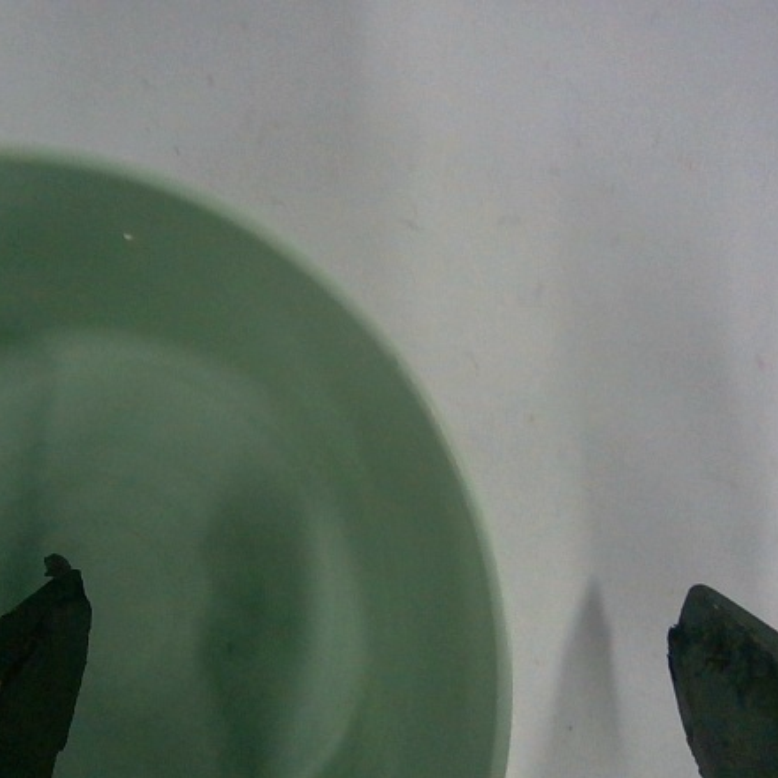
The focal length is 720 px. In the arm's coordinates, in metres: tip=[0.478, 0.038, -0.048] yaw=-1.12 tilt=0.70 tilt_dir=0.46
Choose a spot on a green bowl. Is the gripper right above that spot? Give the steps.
Green bowl: at (16, 358)
Where the gripper would land: (379, 597)
Offset right in the image ≈ -0.060 m
Offset up in the image ≈ 0.037 m
Image right, in the arm's axes = (cos(yaw), sin(yaw)) = (cos(-1.12), sin(-1.12)) = (0.436, -0.900)
Image up, in the arm's axes = (-sin(yaw), cos(yaw)) = (0.900, 0.436)
Move = offset right × image right + offset up × image up = -0.060 × (0.436, -0.900) + 0.037 × (0.900, 0.436) = (0.007, 0.070) m
Target = tip + move = (0.478, 0.038) + (0.007, 0.070) = (0.485, 0.108) m
Distance to move = √(0.007² + 0.070²) = 0.070 m
Lined up (within 0.02 m)? 0.070 ≥ 0.02, so no
